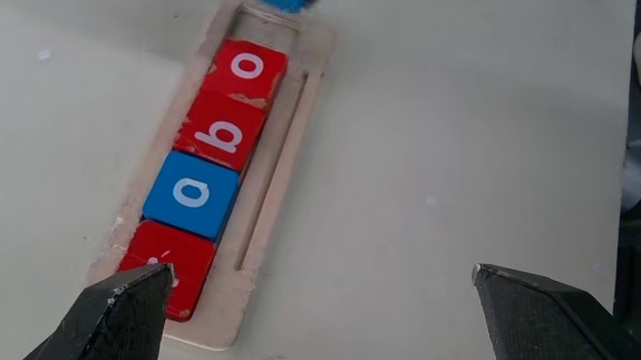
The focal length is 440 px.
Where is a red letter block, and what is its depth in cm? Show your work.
Location: (248, 71)
Edges: (214, 61), (279, 83)
Span in the image = sqrt((279 - 214)**2 + (83 - 61)**2) = 69 px
Real span ~ 3.1 cm
Distance from the camera = focal length * real span / span in the image = 440 * 3.1 / 69 = 19.8 cm
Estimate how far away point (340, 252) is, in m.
0.19
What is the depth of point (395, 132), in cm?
21.0
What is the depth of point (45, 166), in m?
0.18
